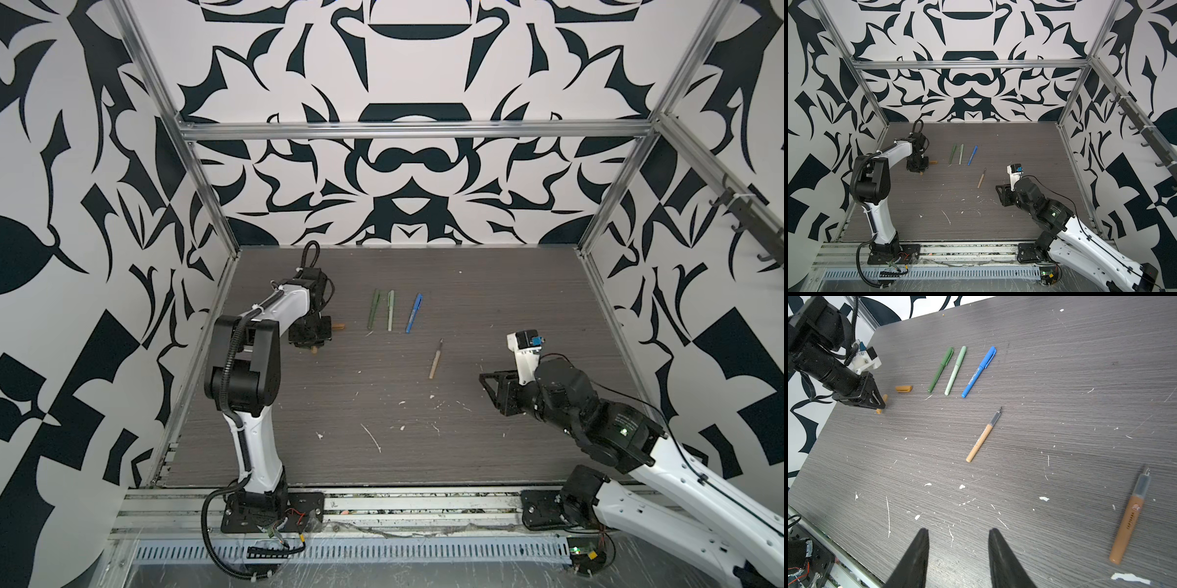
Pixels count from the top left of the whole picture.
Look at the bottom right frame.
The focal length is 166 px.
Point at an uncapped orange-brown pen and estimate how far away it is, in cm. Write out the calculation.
Position in the image: (1130, 520)
Edge pixels: (1113, 563), (1148, 469)
Size in pixels = √((1148 − 1113)² + (563 − 469)²) = 100 px
True size ≈ 11.9 cm
Distance = focal length × true size / size in pixels = 166 × 11.9 / 100 = 19.8 cm
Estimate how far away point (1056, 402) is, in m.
0.300
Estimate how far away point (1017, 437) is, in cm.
30.5
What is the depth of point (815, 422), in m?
0.640
